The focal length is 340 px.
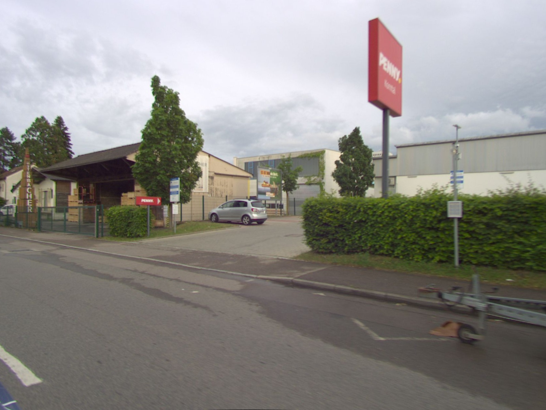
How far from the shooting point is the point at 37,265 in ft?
31.7

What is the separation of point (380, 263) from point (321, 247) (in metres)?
1.91

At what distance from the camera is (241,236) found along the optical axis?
16446 mm

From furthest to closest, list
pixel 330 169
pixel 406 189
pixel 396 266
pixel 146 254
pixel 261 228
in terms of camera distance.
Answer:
pixel 330 169 > pixel 406 189 > pixel 261 228 > pixel 146 254 > pixel 396 266

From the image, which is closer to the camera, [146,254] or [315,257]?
[315,257]

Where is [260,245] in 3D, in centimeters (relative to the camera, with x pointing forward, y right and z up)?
(1347, -51, -156)

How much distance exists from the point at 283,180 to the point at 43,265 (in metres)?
25.5

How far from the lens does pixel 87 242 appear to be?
17.3m

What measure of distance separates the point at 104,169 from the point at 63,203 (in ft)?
44.2

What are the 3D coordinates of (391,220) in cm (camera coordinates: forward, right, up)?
(895, 303, -39)

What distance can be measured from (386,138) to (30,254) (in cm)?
1324

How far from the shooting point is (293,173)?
1242 inches

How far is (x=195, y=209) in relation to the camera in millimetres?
29239

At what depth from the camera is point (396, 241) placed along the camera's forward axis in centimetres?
891

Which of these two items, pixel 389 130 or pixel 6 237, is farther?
pixel 6 237

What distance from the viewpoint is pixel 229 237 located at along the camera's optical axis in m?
16.4

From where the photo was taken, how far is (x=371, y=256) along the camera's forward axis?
8965mm

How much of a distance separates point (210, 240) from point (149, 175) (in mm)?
5587

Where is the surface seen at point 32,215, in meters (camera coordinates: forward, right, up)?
(27.53, -20.28, -0.87)

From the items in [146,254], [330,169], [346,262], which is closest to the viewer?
[346,262]

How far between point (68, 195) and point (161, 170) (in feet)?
100.0

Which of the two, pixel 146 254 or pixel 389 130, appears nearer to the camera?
pixel 389 130

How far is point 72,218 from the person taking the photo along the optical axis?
1430 inches
